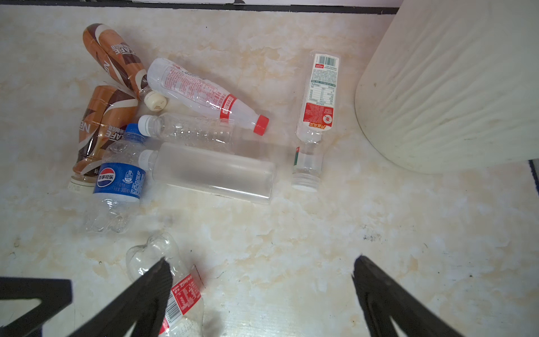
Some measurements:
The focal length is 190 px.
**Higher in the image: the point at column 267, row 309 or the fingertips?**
the fingertips

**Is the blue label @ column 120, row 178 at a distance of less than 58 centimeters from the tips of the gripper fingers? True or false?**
true

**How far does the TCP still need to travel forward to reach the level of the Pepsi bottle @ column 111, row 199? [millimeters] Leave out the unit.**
148

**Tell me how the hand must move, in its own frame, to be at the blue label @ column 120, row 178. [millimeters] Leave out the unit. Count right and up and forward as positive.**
(-194, -53, 166)

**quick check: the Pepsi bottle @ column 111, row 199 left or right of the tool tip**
left

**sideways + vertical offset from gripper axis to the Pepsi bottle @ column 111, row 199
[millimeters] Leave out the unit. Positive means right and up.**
(-203, -74)

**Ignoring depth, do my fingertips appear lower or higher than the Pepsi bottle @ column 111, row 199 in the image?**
lower

